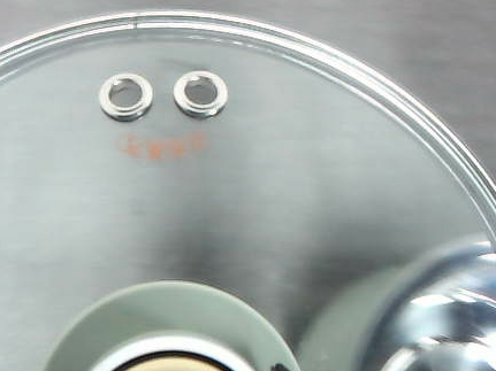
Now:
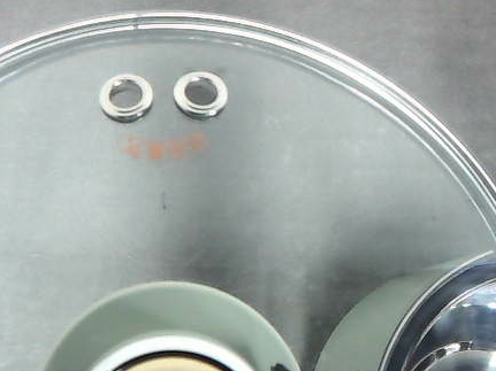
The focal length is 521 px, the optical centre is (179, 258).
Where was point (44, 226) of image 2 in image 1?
[37, 225]
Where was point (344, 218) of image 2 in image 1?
[332, 216]
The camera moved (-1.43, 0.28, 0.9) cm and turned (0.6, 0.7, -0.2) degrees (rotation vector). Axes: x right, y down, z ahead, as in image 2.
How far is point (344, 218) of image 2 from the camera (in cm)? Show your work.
In image 1: (332, 216)
Lens distortion: small
With the camera's turn undone = (332, 216) rotated by (-0.6, -0.7, 0.2) degrees = (325, 222)
Shift in x = 325 - 344 = -19 px
Pixels from centre = 325 - 179 = 146 px
Depth = (focal length * move right - pixels from centre * move ahead) / shift = (521 * (-1.43) - 146 * 0.9) / (-19) = (-745.03 - 131.4) / (-19) = -876.43 / (-19) = 46.1 cm
